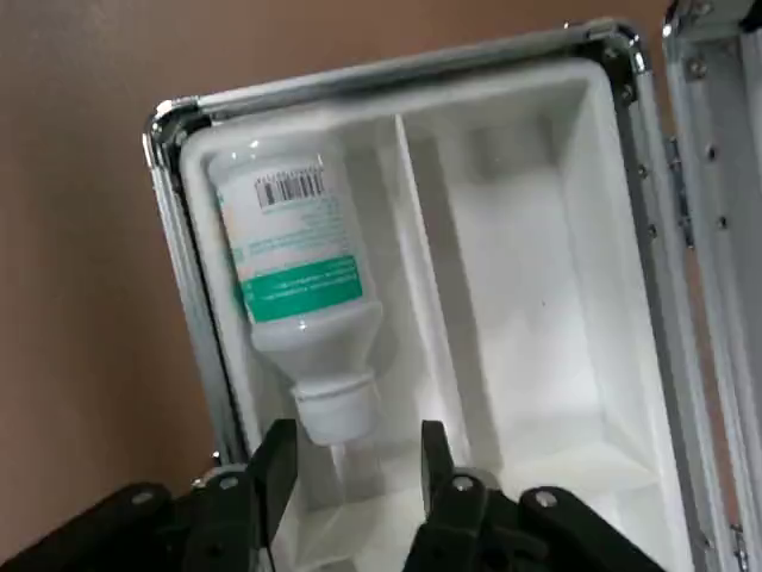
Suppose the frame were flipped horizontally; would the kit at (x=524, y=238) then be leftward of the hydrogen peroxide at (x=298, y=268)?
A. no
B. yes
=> B
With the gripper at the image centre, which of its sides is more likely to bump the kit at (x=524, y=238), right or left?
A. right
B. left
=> A
